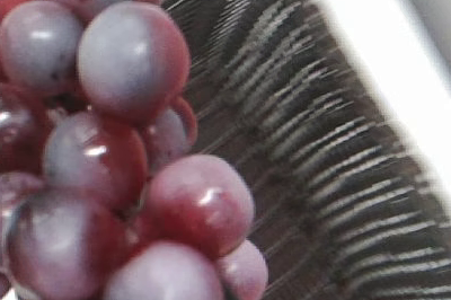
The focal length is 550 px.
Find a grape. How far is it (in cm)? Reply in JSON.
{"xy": [132, 56], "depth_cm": 9.8}
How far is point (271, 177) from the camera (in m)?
0.371
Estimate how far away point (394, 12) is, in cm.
42.4
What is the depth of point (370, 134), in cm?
32.6
